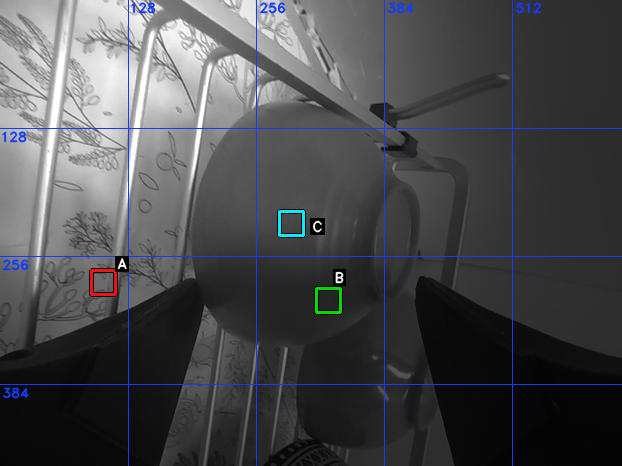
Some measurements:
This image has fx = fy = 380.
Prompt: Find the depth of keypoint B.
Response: about 5.0 inches

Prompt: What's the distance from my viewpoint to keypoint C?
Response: about 4.7 inches

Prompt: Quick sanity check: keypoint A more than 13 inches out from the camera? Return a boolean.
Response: false

